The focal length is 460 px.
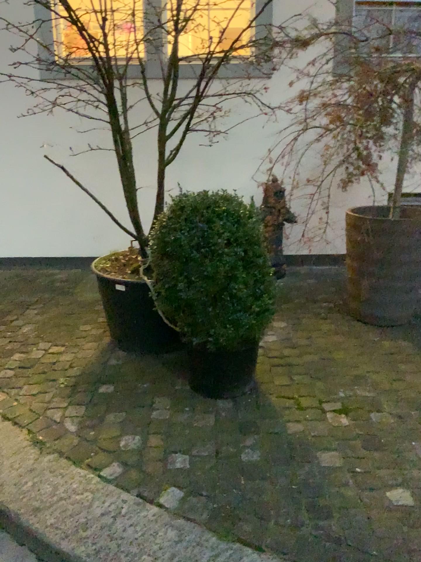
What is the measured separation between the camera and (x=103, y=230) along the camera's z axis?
14.8ft

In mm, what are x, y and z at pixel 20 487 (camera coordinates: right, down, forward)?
(-724, 810, 1771)

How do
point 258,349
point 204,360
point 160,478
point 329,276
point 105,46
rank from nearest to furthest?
point 160,478 < point 105,46 < point 204,360 < point 258,349 < point 329,276

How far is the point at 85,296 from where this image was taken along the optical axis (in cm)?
379

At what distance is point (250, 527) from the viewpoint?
5.18 ft

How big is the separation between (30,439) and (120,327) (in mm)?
870

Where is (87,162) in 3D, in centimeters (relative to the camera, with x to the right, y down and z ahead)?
(-113, -105, 432)

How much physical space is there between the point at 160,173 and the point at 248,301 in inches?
33.5

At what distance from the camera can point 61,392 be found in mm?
2391

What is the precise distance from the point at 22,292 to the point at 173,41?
8.43 ft

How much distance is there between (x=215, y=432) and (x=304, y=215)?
1.44 meters

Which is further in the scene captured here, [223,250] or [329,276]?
[329,276]

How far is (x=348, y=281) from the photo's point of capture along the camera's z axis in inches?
121

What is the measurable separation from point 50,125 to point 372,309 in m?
3.18

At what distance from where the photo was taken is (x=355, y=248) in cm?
291

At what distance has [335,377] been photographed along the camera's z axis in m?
2.52

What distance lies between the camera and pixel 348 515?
163 cm

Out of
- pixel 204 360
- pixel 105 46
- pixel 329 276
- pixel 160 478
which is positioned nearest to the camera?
pixel 160 478

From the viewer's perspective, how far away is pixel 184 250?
2047 mm

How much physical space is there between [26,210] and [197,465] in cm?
340

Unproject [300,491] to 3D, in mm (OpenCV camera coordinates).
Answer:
(337, 805, 1725)

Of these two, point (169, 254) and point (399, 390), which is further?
point (399, 390)

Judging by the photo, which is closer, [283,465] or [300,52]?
[283,465]
